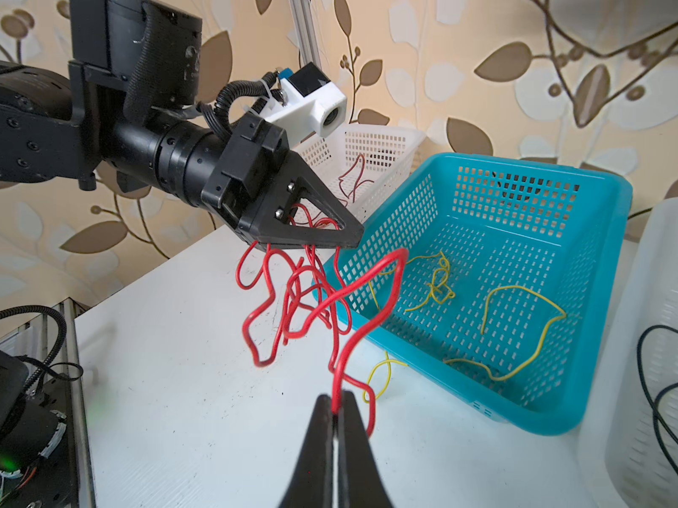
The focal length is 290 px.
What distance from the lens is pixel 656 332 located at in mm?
319

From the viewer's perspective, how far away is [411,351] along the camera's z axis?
259 millimetres

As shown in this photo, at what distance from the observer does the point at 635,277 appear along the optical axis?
0.869ft

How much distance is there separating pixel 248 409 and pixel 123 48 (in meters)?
0.356

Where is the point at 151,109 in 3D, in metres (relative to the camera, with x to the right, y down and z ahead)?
(-0.132, -0.095, 0.196)

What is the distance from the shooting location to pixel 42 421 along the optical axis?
0.355m

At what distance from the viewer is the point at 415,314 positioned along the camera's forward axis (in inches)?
15.90

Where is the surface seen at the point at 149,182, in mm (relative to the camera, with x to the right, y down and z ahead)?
(-144, -51, 213)

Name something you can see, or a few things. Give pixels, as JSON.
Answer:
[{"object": "red cables", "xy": [304, 303]}]

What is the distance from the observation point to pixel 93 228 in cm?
57.4

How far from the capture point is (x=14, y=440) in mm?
326

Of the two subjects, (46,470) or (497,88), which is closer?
(46,470)

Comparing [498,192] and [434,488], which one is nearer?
[434,488]

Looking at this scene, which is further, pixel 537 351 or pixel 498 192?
pixel 498 192

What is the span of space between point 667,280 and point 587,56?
284 millimetres

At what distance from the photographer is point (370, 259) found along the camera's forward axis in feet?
1.337

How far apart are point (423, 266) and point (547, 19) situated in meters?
0.359

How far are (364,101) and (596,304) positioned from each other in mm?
613
